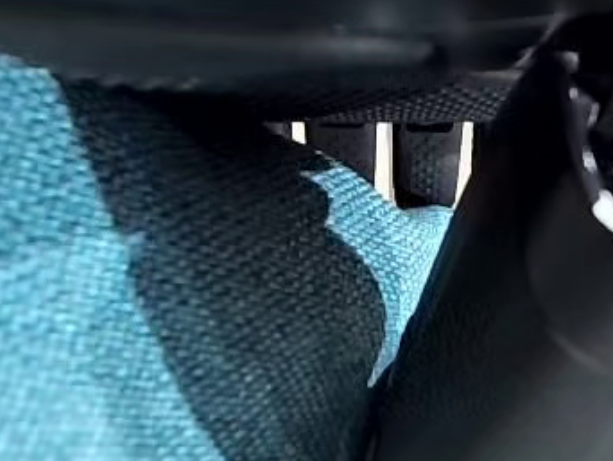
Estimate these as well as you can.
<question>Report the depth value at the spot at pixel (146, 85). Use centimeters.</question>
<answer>7.2 cm</answer>
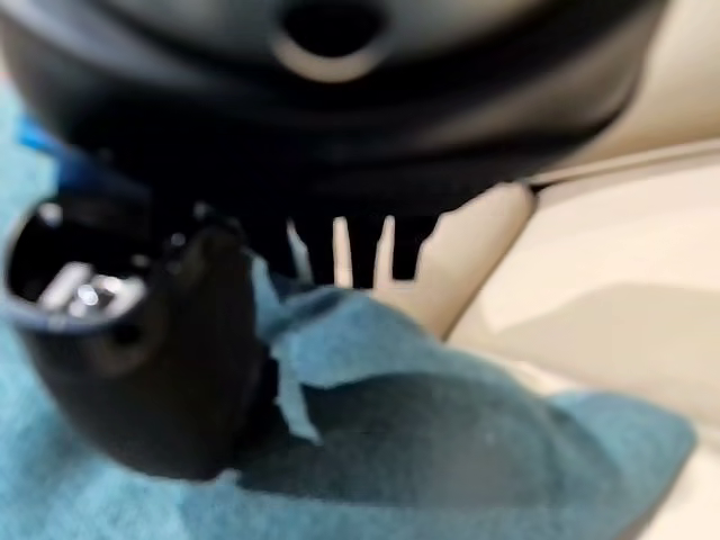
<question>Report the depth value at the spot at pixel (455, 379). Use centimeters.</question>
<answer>12.9 cm</answer>
